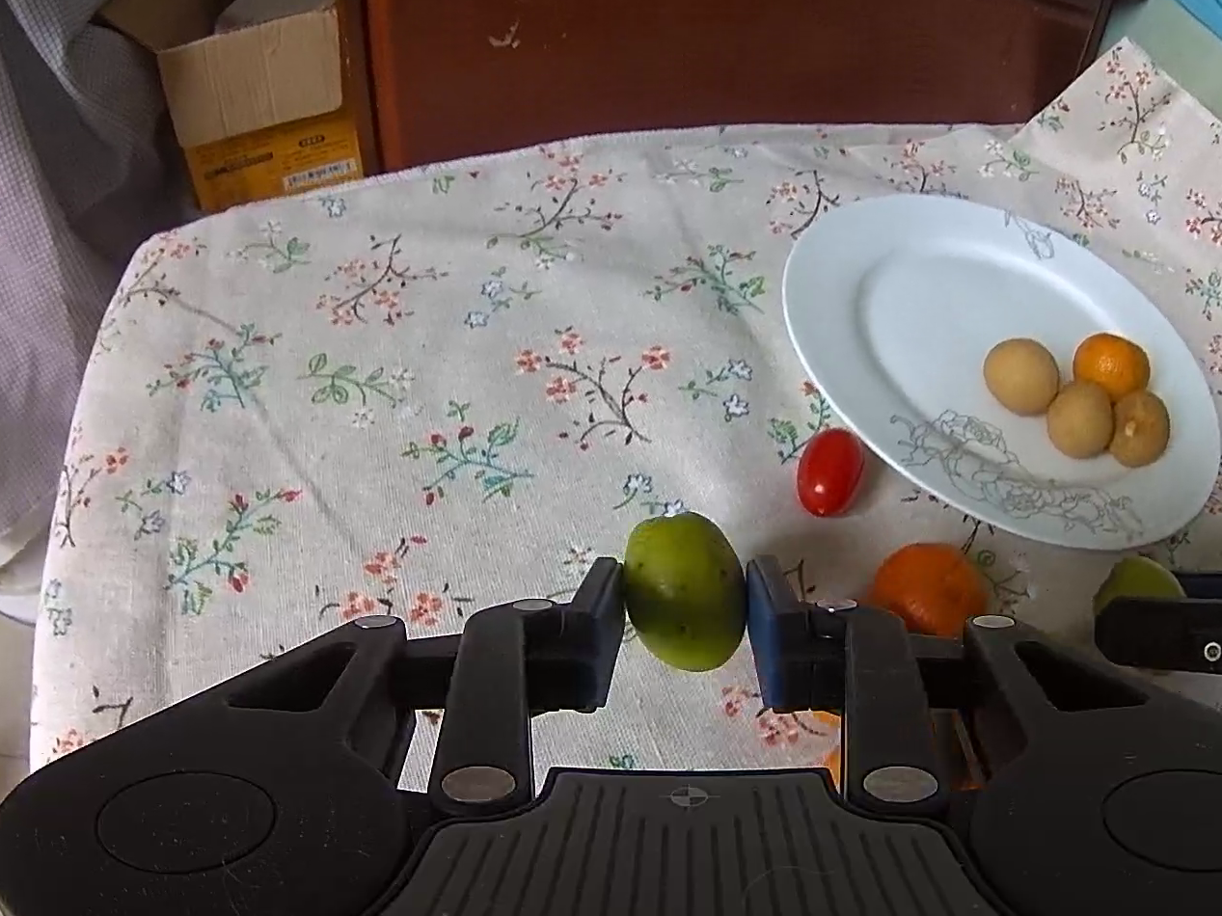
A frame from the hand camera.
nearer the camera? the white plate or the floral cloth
the floral cloth
